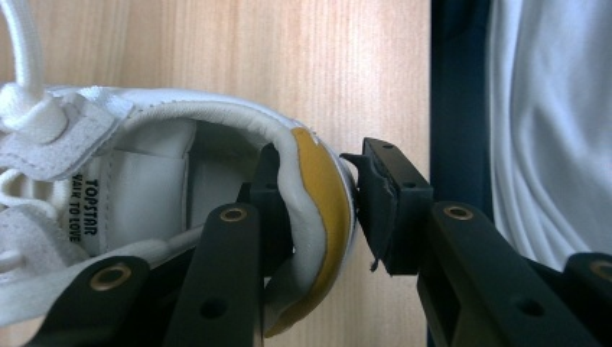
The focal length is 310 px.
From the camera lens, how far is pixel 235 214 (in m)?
0.07

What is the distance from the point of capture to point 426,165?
0.14 metres

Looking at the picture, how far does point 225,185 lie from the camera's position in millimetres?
115

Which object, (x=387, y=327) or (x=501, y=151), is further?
(x=501, y=151)

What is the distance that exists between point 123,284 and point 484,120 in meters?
0.19

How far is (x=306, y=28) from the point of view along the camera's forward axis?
0.13 metres

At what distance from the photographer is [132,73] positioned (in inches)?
5.17

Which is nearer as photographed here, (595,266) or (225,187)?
(595,266)

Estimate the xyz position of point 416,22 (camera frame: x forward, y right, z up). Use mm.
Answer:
(134, 47, 65)

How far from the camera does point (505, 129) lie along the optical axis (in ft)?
0.56

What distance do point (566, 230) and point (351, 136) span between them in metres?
0.12

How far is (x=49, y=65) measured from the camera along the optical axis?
0.13m

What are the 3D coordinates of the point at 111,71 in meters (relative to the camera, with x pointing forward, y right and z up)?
(0.131, -0.082, 0.043)

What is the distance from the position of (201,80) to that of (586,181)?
0.605ft

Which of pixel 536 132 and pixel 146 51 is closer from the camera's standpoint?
pixel 146 51

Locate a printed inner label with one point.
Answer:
(90,207)

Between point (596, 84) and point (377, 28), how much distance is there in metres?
0.10

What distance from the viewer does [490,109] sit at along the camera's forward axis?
0.17m
